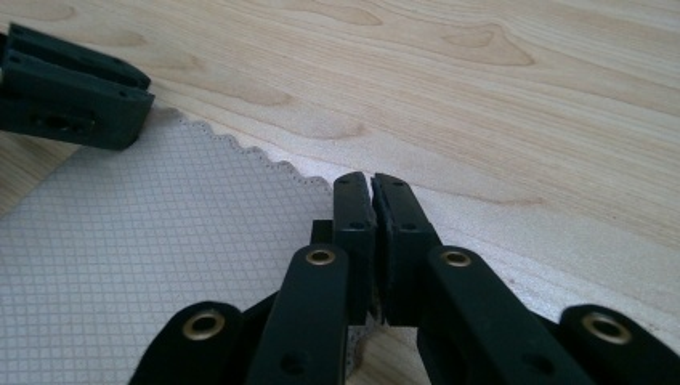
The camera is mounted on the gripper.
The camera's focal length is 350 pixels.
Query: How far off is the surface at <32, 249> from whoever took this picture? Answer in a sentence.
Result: Seen from the camera, the surface at <32, 249> lies at a depth of 11.7 cm.
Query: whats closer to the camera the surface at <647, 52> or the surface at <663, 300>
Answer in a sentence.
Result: For the surface at <647, 52> versus the surface at <663, 300>, closer to the camera is the surface at <663, 300>.
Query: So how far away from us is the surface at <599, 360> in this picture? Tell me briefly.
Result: The surface at <599, 360> sits 4.9 cm from the camera.
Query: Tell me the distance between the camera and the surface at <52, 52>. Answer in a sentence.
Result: From the lens, the surface at <52, 52> is about 10.9 cm away.
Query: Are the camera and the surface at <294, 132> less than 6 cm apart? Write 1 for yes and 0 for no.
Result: 0
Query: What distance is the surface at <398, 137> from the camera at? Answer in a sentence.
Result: In camera coordinates, the surface at <398, 137> has a depth of 12.8 cm.
